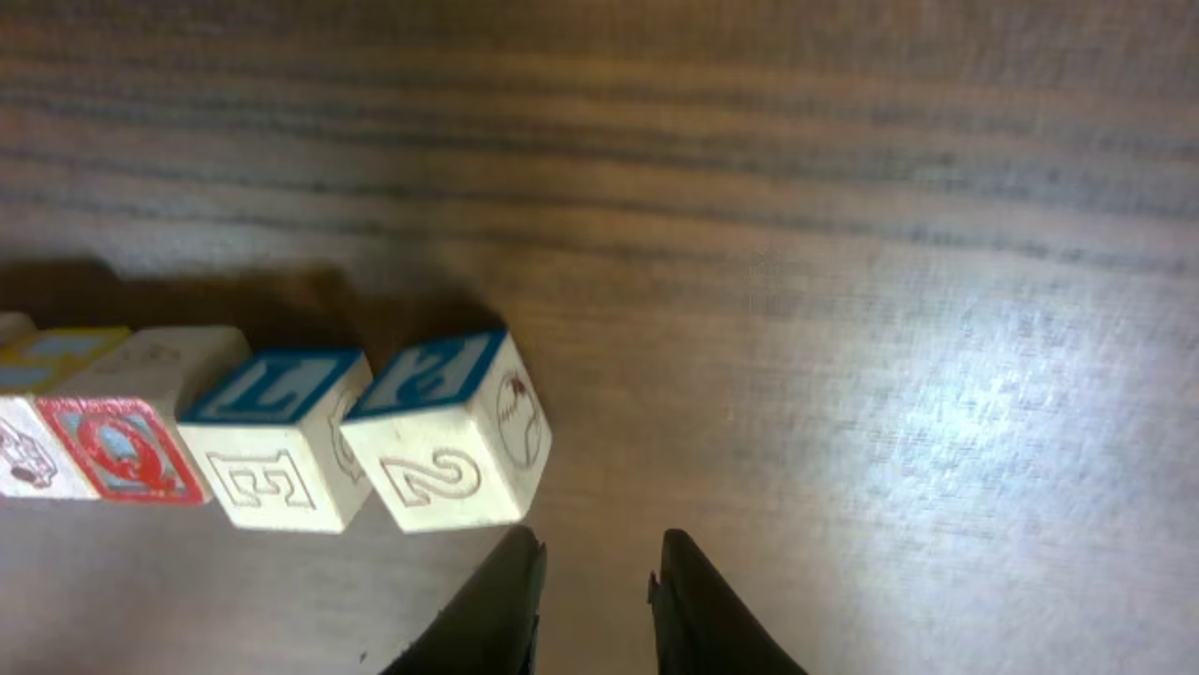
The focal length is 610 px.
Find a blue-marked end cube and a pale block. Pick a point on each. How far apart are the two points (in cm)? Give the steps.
Blue-marked end cube: pixel (435, 372), depth: about 12.8 cm
Pale block: pixel (281, 467), depth: about 12.7 cm
Difference in the image plane: about 3.8 cm
Depth difference = 12.8 - 12.7 = 0.1 cm
Distance = sqrt(difference in the image plane^2 + depth difference^2) = sqrt(3.8^2 + 0.1^2) = 3.8 cm
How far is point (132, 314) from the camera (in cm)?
15.1
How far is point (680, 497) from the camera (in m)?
0.155
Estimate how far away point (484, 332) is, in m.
0.138
